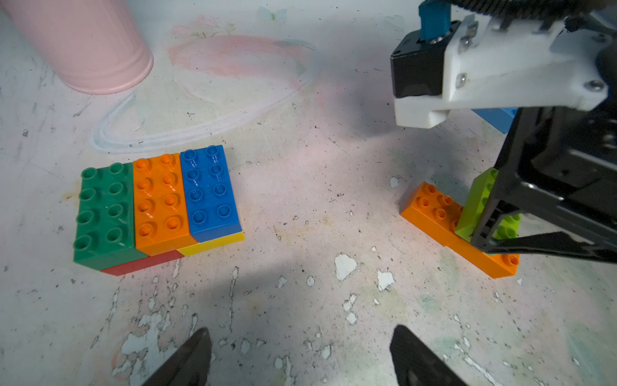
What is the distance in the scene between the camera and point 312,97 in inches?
10.01

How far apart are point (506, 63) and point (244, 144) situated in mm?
193

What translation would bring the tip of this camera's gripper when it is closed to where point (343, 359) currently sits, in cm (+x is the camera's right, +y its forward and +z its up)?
(3.0, 6.0, -5.2)

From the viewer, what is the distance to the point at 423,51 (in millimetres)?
113

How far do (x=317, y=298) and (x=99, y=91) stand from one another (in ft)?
0.94

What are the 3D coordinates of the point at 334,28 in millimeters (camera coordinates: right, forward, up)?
(48, 314, 242)

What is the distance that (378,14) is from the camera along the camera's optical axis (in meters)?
0.34

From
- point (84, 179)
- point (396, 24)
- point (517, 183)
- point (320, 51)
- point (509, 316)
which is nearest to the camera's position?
point (517, 183)

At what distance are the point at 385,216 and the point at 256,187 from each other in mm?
123

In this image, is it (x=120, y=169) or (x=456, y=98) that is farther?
(x=120, y=169)

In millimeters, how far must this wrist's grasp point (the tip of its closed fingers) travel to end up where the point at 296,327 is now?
73

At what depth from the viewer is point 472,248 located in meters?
0.18

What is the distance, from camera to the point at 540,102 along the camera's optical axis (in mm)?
93

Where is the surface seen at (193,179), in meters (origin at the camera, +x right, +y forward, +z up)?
(-0.075, 0.151, 0.018)

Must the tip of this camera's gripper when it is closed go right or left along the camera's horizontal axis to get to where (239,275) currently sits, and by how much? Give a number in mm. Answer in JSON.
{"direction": "left", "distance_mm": 49}

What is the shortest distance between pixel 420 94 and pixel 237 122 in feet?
0.57

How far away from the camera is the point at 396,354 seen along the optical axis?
0.09 metres

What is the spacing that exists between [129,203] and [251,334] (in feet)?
0.39

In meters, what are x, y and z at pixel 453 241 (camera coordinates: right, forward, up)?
(0.130, 0.185, -0.028)

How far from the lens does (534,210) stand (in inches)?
3.92

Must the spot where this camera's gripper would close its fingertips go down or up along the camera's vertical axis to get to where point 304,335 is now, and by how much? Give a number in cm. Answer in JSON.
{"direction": "down", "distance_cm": 3.8}

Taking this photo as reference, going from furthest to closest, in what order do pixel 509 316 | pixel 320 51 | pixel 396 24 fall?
1. pixel 396 24
2. pixel 320 51
3. pixel 509 316

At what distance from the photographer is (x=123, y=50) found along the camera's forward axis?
0.21 metres

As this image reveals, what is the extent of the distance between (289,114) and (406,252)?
17.8 cm

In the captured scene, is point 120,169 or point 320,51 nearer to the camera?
point 120,169

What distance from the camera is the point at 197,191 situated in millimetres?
149

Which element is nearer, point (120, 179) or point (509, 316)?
point (120, 179)
